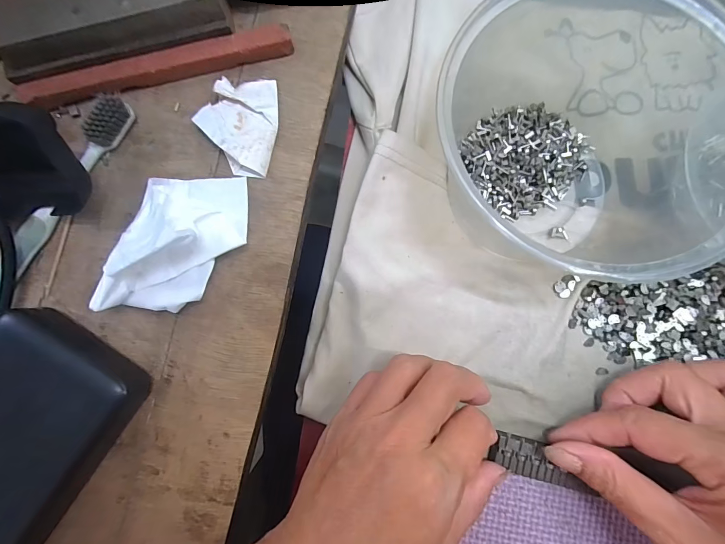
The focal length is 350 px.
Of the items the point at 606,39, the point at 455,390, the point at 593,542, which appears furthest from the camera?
the point at 606,39

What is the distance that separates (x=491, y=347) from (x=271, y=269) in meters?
0.135

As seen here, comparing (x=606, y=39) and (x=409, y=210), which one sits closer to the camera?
(x=409, y=210)

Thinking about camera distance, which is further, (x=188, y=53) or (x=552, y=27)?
(x=552, y=27)

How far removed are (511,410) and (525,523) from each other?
64 millimetres

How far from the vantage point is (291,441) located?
0.701ft

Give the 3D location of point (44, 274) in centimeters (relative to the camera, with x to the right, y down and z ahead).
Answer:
(-17.0, 0.1, 18.4)

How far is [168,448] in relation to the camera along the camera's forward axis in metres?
0.179

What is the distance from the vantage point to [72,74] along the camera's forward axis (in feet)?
0.599

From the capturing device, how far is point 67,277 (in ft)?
0.608

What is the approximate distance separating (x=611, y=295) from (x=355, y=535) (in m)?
0.187

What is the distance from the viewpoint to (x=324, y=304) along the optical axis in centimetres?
21.7

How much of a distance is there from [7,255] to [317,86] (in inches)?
7.08

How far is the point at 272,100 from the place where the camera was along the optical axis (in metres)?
0.190

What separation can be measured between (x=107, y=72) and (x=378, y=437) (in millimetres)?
231

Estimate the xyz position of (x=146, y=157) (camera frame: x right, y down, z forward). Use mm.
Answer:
(-119, -63, 190)

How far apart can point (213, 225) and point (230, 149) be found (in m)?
0.042

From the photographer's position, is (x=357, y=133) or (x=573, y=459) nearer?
(x=573, y=459)

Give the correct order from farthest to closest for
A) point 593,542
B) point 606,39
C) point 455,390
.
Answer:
point 606,39, point 593,542, point 455,390

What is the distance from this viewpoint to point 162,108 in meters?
0.192

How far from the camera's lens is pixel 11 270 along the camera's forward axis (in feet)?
0.573

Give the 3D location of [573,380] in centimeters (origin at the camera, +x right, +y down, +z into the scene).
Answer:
(12.4, 6.4, 20.7)

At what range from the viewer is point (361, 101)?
8.68 inches
